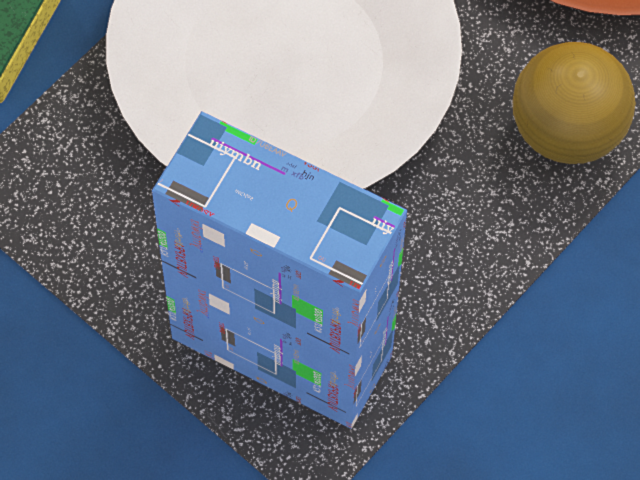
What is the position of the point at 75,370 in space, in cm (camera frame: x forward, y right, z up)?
(106.1, -11.1, -5.9)

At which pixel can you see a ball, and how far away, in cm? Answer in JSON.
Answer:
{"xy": [573, 102], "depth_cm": 105.6}

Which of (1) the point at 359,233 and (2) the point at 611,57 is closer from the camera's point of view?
(1) the point at 359,233

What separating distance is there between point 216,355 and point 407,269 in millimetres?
99

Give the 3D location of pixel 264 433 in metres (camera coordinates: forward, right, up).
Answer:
(1.048, -0.025, -0.087)

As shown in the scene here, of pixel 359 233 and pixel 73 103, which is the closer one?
pixel 359 233

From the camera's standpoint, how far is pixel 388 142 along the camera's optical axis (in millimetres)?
1090

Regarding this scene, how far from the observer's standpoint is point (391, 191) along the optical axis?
3.598ft

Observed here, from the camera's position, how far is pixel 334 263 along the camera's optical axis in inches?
35.63

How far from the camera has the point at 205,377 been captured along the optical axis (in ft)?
3.473

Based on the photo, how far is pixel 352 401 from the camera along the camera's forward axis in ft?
3.331

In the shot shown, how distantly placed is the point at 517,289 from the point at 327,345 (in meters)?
0.140

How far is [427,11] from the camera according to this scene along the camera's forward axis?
1117 mm

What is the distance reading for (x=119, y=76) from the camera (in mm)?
1097

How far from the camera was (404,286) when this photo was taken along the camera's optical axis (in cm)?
107.7

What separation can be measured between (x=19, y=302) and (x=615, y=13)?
1.028 feet

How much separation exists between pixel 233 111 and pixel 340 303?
0.695 feet

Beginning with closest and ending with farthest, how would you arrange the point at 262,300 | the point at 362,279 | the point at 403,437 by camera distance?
the point at 362,279 → the point at 262,300 → the point at 403,437
